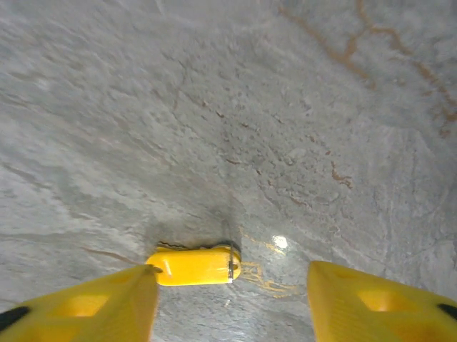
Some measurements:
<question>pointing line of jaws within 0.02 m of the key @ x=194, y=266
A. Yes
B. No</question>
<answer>B</answer>
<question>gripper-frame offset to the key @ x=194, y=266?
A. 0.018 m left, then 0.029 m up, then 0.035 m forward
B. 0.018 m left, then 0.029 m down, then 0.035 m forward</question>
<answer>B</answer>
